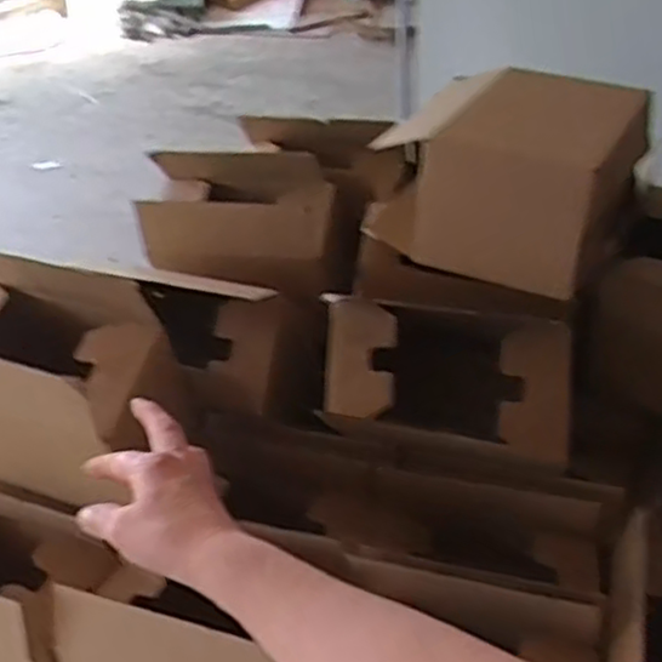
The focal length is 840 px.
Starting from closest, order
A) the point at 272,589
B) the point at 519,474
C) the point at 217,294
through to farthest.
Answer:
the point at 272,589 < the point at 519,474 < the point at 217,294

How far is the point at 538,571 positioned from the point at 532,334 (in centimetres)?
23.1

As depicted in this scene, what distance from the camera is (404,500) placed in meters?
0.878

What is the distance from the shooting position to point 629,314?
3.149 feet

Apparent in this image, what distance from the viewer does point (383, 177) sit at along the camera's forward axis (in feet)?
3.561

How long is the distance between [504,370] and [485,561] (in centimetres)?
21.7

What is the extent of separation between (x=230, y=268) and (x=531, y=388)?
0.397 m

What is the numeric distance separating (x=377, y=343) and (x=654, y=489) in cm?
34.6

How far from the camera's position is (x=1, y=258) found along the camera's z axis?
802 millimetres

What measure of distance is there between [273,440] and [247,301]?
15.3cm

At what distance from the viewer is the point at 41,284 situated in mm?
798

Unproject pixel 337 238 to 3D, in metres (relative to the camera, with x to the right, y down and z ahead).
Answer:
(0.009, -0.125, 1.131)

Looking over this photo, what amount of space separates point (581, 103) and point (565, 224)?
0.498 feet

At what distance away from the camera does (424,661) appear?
372mm

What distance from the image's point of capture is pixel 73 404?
0.657 meters

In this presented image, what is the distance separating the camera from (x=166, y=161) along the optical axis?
1088 millimetres

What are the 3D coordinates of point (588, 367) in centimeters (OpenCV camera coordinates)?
(27.6, 4.0, 89.7)

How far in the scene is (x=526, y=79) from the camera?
35.80 inches

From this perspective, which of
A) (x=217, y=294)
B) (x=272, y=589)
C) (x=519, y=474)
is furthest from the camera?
(x=217, y=294)

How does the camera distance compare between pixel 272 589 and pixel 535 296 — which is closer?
pixel 272 589

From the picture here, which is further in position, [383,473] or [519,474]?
[383,473]

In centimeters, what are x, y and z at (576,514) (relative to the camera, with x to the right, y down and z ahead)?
(23.3, 17.4, 78.8)

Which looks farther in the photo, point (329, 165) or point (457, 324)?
point (329, 165)
